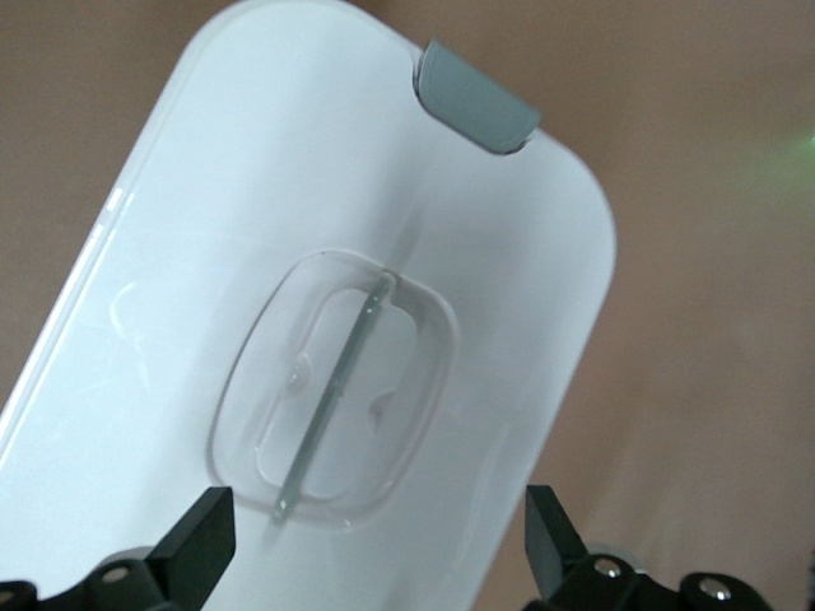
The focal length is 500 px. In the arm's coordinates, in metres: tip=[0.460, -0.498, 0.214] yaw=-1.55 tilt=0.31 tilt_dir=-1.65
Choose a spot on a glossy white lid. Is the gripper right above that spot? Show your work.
Glossy white lid: pixel (320, 229)
Where the gripper would land: (336, 413)
Gap right in the image: about -0.005 m
Gap up in the image: about 0.092 m
Image right, in the arm's axes = (cos(yaw), sin(yaw)) = (cos(-1.55), sin(-1.55)) = (0.021, -1.000)
Image up, in the arm's axes = (-sin(yaw), cos(yaw)) = (1.000, 0.021)
Move = gap right * image right + gap up * image up = -0.005 * (0.021, -1.000) + 0.092 * (1.000, 0.021) = (0.092, 0.007) m
Target = tip + move = (0.460, -0.498) + (0.092, 0.007) = (0.552, -0.491) m
Length of the move = sqrt(0.092^2 + 0.007^2) = 0.092 m
Lined up (within 0.02 m)? 0.092 >= 0.02, so no
